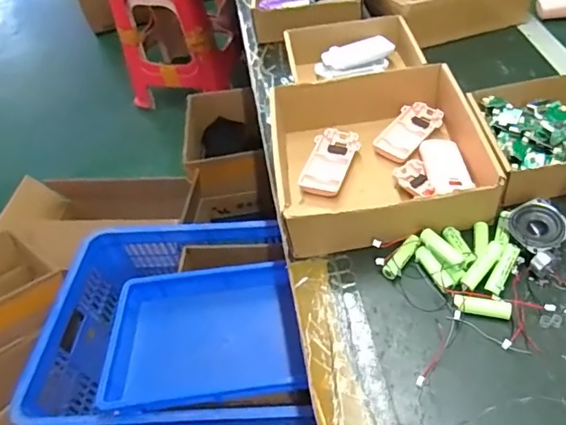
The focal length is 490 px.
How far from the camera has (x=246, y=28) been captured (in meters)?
0.785

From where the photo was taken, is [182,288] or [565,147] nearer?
[565,147]

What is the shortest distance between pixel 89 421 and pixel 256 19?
65.5cm

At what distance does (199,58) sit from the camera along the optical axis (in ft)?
5.384

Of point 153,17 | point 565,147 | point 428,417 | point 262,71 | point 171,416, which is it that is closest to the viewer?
point 428,417

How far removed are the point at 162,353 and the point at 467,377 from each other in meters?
0.632

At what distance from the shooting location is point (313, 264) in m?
0.478

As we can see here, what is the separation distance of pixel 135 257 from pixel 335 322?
0.757 meters

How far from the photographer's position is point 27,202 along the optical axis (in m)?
1.248

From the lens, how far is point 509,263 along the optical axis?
41.8 cm

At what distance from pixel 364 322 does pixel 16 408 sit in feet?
2.277

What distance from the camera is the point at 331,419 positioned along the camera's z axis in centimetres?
38.4

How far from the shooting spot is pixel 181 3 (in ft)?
5.113

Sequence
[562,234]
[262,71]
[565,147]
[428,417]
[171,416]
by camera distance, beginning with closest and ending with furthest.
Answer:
[428,417], [562,234], [565,147], [262,71], [171,416]

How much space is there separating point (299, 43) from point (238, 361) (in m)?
0.524

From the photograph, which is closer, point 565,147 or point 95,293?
point 565,147

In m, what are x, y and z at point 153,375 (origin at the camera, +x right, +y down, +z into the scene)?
(-0.211, 0.275, 0.881)

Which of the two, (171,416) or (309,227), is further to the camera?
(171,416)

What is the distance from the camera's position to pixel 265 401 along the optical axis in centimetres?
81.1

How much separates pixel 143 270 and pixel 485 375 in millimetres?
875

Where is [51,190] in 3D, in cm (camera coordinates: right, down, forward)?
(-53.0, -5.0, 127.9)

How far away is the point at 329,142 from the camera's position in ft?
1.876

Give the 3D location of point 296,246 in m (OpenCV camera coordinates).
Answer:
(0.015, 0.032, 0.470)
